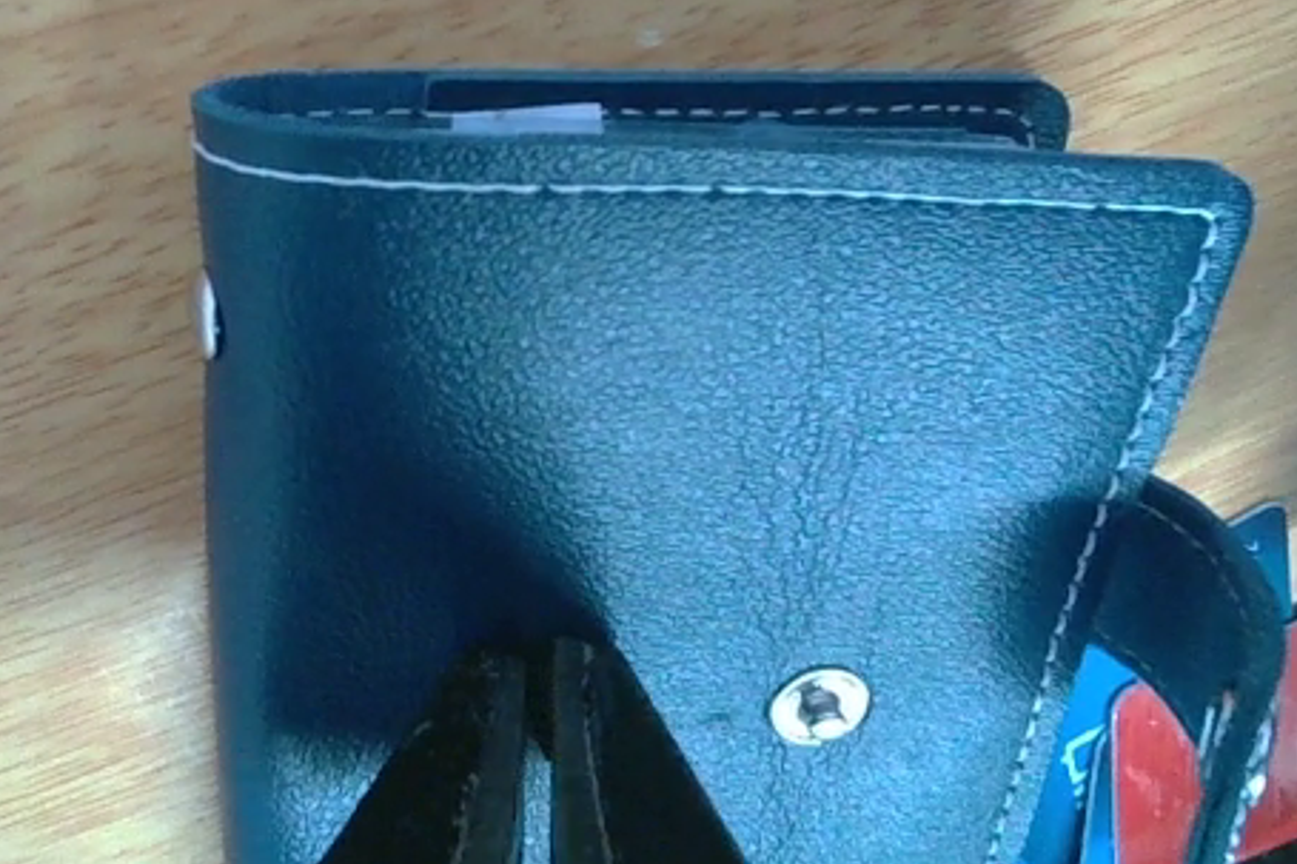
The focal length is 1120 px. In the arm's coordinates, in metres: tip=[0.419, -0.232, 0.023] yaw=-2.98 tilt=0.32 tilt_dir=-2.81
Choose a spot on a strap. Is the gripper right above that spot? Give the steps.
Strap: pixel (1187, 611)
Where the gripper would land: (537, 706)
Error right in the picture ≈ 0.058 m
Error up in the picture ≈ 0.006 m
Picture right, in the arm's axes = (cos(yaw), sin(yaw)) = (cos(-2.98), sin(-2.98)) = (-0.987, -0.161)
Picture up, in the arm's axes = (-sin(yaw), cos(yaw)) = (0.161, -0.987)
Move = error right * picture right + error up * picture up = 0.058 * (-0.987, -0.161) + 0.006 * (0.161, -0.987) = (-0.056, -0.015) m
Target = tip + move = (0.419, -0.232) + (-0.056, -0.015) = (0.363, -0.247) m
Distance to move = sqrt((-0.056)^2 + (-0.015)^2) = 0.058 m
Lined up (within 0.02 m)? 0.058 >= 0.02, so no
